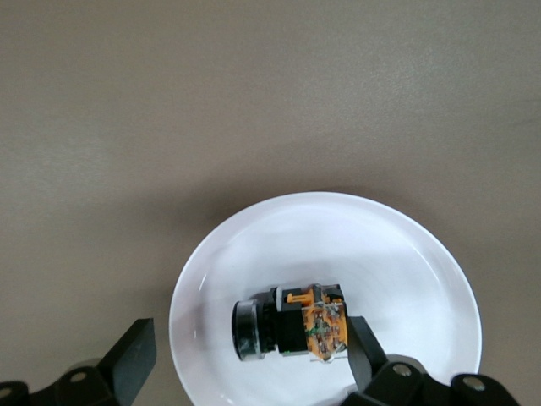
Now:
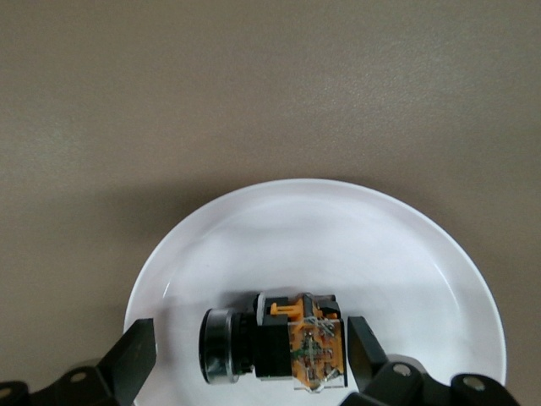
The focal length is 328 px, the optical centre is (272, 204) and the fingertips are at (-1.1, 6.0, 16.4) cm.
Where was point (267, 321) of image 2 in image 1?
[285, 308]
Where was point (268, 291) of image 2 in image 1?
[284, 284]
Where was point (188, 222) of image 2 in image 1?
[216, 232]
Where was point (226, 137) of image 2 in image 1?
[242, 160]
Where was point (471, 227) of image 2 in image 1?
[448, 221]
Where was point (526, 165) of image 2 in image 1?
[489, 167]
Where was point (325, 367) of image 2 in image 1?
[334, 342]
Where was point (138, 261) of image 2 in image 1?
[173, 256]
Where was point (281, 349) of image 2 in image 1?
[298, 329]
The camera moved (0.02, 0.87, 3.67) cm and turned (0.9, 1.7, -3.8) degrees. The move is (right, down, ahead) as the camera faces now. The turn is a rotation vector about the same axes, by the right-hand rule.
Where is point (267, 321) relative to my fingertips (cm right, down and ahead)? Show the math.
In image 1: (285, 308)
Lens distortion: small
Corrected for the turn = (285, 308) rotated by (-0.9, -1.7, 3.8) degrees = (268, 314)
Shift in y = 314 - 321 = -7 px, too small to triangulate
Depth ≈ 15.1 cm
Right of the camera = (x - centre x) · depth / focal length = (267 - 272) · 15.1 / 328 = -0.2 cm
Down from the camera = (y - centre y) · depth / focal length = (321 - 204) · 15.1 / 328 = 5.4 cm
From the fingertips = (right, down, depth) - fingertips = (-0.2, 5.4, 15.1) - (-1.1, 6.0, 16.4) = (0.9, -0.6, -1.3) cm
Between the fingers? yes
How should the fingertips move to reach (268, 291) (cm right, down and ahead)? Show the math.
In image 1: (284, 284)
Lens distortion: small
Corrected for the turn = (284, 284) rotated by (-0.9, -1.7, 3.8) degrees = (269, 290)
Shift in x = 269 - 268 = 1 px, too small to triangulate
Depth ≈ 17.3 cm
Right of the camera = (x - centre x) · depth / focal length = (268 - 272) · 17.3 / 328 = -0.2 cm
Down from the camera = (y - centre y) · depth / focal length = (291 - 204) · 17.3 / 328 = 4.6 cm
From the fingertips = (right, down, depth) - fingertips = (-0.2, 4.6, 17.3) - (-1.1, 6.0, 16.4) = (0.9, -1.4, 0.9) cm
Between the fingers? maybe
